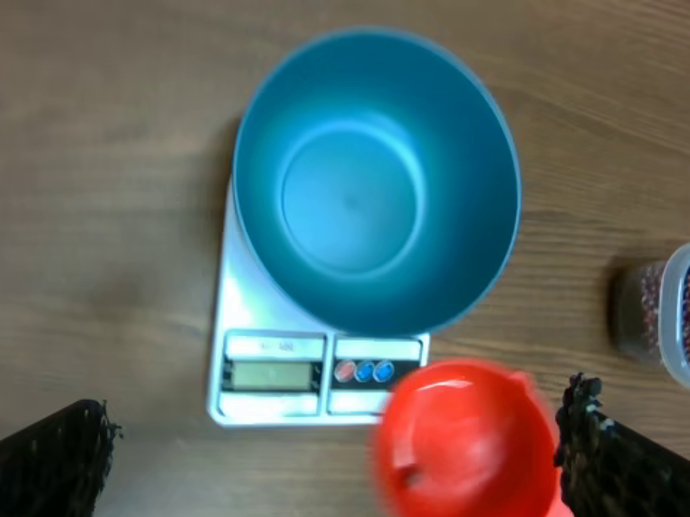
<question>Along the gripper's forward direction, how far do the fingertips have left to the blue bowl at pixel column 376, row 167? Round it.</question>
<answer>24 cm.</answer>
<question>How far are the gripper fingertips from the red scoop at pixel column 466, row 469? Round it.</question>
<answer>9 cm, roughly.</answer>
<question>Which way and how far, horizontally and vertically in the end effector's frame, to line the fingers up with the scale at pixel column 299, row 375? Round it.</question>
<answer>The sideways and vertical offset from the gripper's axis to the scale at pixel column 299, row 375 is 3 cm to the left and 14 cm down.</answer>
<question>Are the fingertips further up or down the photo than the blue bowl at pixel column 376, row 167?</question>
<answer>In the photo, the fingertips appear further down.</answer>
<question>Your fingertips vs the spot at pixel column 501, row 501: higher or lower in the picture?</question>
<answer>In the picture, the fingertips appear higher than the spot at pixel column 501, row 501.</answer>
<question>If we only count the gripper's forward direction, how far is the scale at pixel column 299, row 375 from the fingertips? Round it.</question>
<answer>About 18 cm, forward only.</answer>
